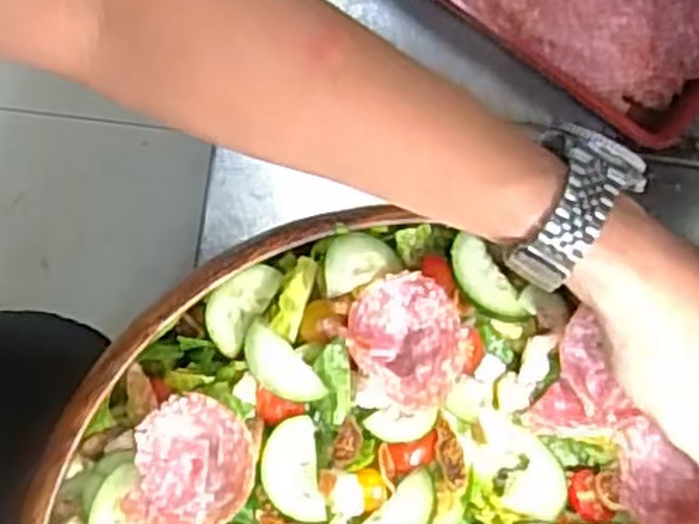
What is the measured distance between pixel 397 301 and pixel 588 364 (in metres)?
0.094

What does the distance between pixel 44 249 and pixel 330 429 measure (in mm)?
1123

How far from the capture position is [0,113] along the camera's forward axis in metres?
1.477

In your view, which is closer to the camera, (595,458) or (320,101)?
(320,101)

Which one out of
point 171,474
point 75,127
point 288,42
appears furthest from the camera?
point 75,127

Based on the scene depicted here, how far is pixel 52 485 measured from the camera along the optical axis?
0.376 meters

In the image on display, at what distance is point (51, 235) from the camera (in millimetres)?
1391

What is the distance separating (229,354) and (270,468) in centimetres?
5.7

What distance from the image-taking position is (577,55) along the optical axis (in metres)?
0.567

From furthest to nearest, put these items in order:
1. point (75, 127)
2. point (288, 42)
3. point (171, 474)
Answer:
point (75, 127), point (171, 474), point (288, 42)

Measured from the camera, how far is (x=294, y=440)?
39.6 centimetres

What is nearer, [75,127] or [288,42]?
[288,42]

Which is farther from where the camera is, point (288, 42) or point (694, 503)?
point (694, 503)

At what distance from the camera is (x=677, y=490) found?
0.408m

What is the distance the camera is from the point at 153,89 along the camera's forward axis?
1.059 ft

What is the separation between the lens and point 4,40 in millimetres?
292

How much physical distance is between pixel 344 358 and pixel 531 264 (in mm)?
104

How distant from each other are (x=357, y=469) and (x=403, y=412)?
33 millimetres

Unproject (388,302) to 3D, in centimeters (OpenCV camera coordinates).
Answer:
(1.8, 1.9, 41.2)

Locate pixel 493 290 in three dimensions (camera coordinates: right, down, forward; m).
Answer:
(0.068, 0.013, 0.418)

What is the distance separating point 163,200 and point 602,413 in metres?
1.099

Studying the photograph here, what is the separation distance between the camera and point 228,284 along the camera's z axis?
410 mm

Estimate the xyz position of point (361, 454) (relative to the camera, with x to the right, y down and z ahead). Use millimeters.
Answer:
(5, 87, 393)
